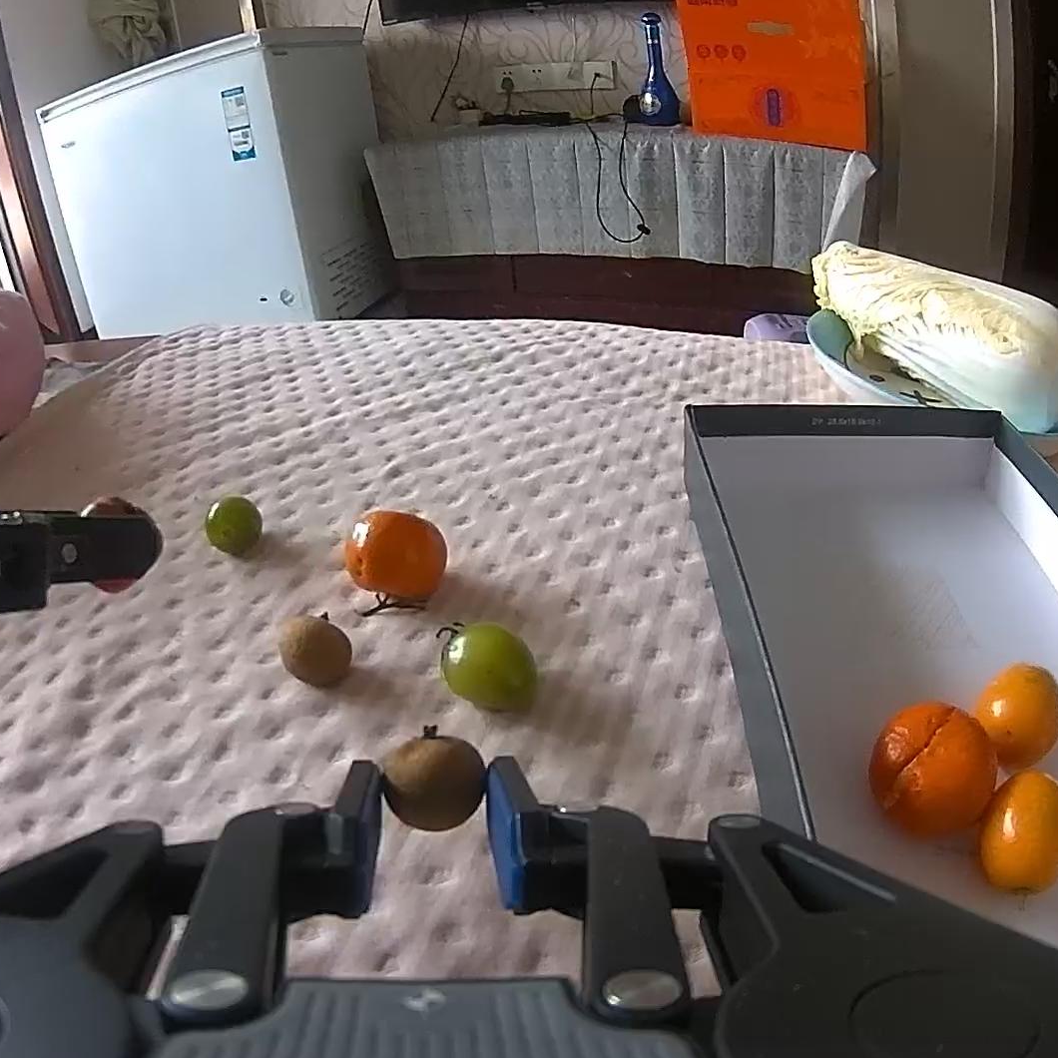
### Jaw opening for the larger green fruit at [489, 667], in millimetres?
roughly 32mm

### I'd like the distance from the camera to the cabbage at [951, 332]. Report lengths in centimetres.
roughly 32.8cm

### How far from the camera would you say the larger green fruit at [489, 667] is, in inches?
roughly 9.4in

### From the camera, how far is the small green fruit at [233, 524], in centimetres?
roughly 33.5cm

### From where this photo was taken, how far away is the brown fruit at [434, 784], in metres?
roughly 0.139m

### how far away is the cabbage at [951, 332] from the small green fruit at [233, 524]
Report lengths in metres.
roughly 0.409m

